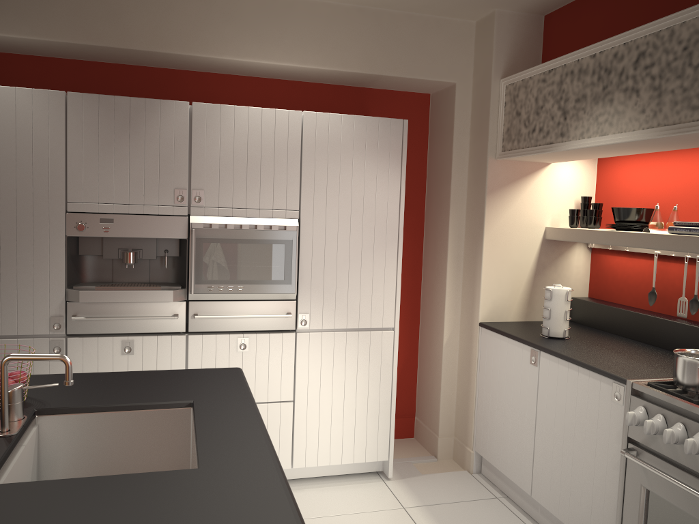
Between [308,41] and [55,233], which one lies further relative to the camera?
[308,41]

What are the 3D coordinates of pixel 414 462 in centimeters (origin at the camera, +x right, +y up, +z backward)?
(45, -141, -418)

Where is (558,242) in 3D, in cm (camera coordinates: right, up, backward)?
(140, 11, -407)

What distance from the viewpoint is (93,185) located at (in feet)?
10.5

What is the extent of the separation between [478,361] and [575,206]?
1234mm

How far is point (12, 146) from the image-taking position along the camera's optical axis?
3.09m

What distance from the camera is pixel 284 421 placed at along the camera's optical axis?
143 inches

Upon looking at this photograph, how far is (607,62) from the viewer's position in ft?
9.58

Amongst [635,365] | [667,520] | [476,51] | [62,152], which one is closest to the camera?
[667,520]

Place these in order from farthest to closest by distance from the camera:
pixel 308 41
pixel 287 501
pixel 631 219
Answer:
pixel 308 41
pixel 631 219
pixel 287 501

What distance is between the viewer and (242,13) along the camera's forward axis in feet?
11.9

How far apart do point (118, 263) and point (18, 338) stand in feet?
2.12

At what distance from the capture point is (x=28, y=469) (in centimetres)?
183

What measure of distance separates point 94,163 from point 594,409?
2815 mm

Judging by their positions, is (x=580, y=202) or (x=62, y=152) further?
(x=580, y=202)

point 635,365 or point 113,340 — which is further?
point 113,340

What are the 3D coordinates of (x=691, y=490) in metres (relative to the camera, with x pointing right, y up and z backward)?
(1.27, -0.86, -2.25)

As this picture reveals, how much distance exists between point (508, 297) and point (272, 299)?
1.57 metres

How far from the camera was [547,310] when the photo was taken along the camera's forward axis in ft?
11.5

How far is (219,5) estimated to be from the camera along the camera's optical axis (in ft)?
11.8

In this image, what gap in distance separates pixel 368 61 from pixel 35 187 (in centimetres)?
210

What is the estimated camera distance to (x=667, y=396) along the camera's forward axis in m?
2.44

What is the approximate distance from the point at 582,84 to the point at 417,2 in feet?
4.00
